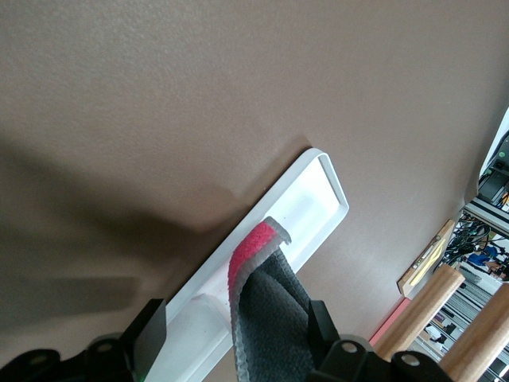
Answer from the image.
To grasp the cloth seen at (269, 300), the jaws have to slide right.
